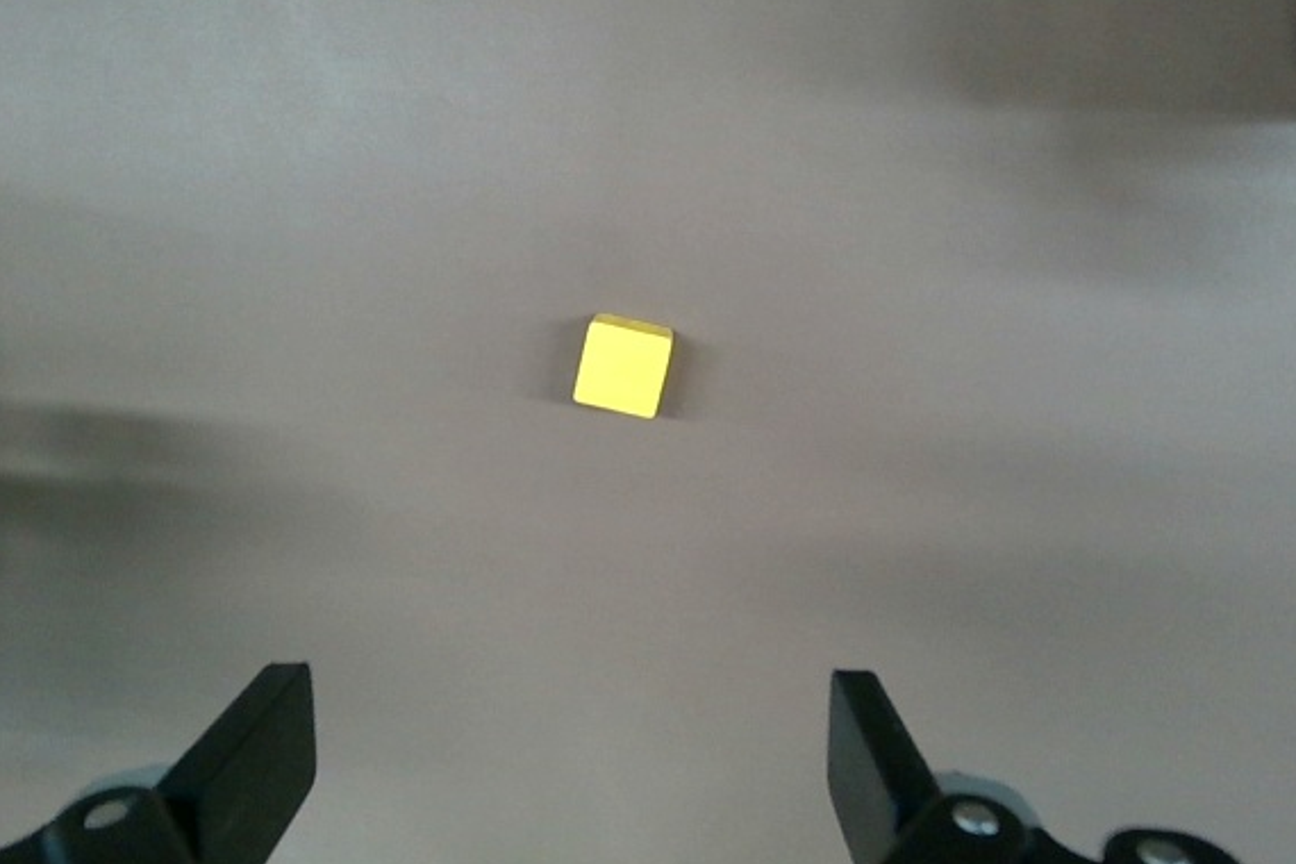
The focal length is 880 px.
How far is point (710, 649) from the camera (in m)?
0.599
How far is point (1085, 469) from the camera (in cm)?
56.2
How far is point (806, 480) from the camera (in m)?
0.574
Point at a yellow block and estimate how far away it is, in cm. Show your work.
Pixel: (621, 364)
Opposite edges: (614, 412), (633, 321)
Span in the image = sqrt((633 - 614)^2 + (412 - 321)^2) = 93 px
Real span ≈ 5.5 cm
Depth = focal length * real span / span in the image = 880 * 5.5 / 93 = 52.0 cm
